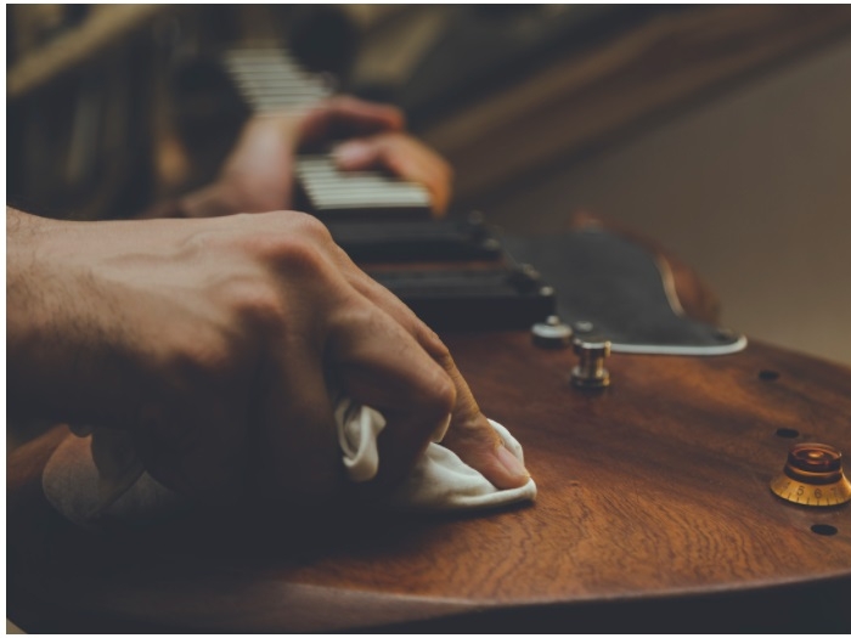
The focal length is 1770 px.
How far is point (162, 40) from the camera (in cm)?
128.8
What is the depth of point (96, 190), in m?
1.29
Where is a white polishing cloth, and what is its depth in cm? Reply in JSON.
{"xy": [358, 450], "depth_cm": 54.6}
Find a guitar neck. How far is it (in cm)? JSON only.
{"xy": [320, 171], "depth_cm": 100.3}
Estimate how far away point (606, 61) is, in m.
1.34
